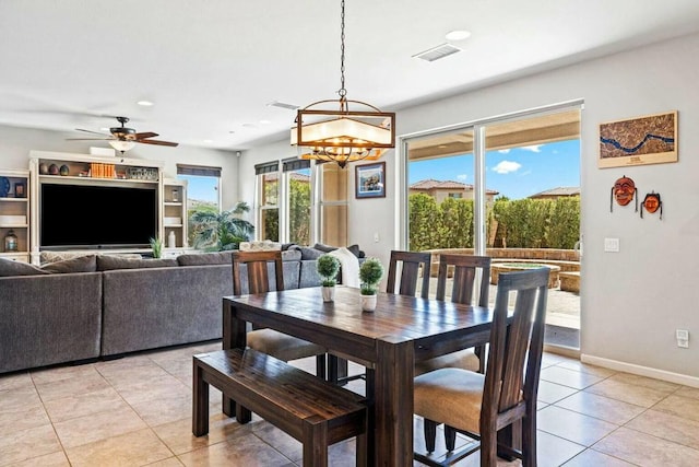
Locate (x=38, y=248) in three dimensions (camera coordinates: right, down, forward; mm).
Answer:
(-4766, 235, 7133)

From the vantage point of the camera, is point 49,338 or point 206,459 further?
point 49,338

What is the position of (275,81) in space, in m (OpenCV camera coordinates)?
(-0.77, -1.58, 4.83)

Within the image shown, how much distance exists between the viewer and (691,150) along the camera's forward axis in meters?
3.58

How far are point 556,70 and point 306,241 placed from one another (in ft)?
15.6

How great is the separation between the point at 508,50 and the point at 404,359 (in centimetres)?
305

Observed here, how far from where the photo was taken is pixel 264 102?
5.70 meters

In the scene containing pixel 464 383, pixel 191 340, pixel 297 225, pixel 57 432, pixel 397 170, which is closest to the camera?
pixel 464 383

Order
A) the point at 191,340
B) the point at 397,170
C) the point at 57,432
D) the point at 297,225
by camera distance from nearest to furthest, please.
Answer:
the point at 57,432, the point at 191,340, the point at 397,170, the point at 297,225

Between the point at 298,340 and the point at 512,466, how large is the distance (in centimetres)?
143

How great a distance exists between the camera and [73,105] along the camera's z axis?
230 inches

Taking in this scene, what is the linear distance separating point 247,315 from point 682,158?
349 centimetres

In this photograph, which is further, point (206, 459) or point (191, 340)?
point (191, 340)

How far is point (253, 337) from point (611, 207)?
318 centimetres

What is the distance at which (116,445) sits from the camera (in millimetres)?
2582

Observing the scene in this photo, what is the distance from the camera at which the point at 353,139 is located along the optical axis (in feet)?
8.92

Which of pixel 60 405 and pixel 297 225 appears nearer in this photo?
pixel 60 405

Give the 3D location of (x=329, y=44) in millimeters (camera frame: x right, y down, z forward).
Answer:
(-165, -1548, 3809)

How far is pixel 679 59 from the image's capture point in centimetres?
363

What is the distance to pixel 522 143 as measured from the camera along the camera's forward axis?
4836 mm

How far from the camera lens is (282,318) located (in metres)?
2.61

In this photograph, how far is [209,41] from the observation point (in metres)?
3.77

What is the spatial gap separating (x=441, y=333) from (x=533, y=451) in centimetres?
66
